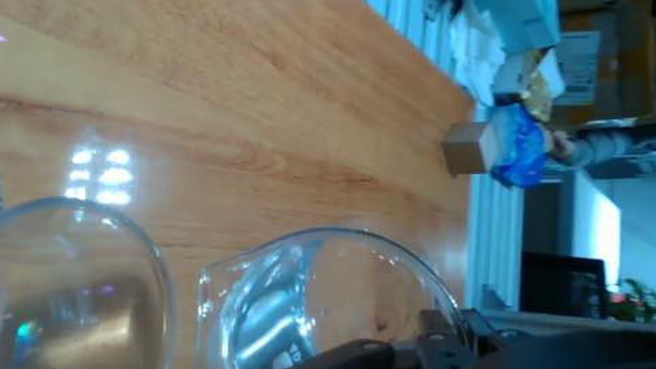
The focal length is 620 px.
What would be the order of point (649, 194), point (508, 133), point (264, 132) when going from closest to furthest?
point (264, 132) → point (508, 133) → point (649, 194)

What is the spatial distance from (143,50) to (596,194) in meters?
2.390

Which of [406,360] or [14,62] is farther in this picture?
[14,62]

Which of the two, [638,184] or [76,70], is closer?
[76,70]

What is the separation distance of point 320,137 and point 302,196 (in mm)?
58

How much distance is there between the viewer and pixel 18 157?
0.321 m

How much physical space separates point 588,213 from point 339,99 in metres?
2.012

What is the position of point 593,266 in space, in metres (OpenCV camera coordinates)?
(0.755, 0.234, 1.749)

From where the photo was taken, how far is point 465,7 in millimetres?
814

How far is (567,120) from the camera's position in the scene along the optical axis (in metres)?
1.140

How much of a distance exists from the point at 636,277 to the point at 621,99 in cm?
268.8

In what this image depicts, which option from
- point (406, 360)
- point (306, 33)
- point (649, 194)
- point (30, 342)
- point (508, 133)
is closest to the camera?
point (406, 360)

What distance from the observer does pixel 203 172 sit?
0.428 metres

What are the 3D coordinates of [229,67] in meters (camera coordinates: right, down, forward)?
(-0.071, -0.085, 0.452)

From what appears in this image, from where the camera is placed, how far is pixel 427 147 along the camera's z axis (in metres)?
0.733

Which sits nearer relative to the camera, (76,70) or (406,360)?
(406,360)

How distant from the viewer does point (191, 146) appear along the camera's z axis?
1.373 ft

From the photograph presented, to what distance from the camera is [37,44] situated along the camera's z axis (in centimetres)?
33.0

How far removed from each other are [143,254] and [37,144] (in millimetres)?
138

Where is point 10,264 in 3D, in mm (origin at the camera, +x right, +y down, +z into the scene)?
(-140, 35, 279)

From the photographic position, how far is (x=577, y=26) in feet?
3.621

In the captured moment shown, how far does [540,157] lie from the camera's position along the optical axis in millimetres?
991

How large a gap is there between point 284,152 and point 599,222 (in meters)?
2.274
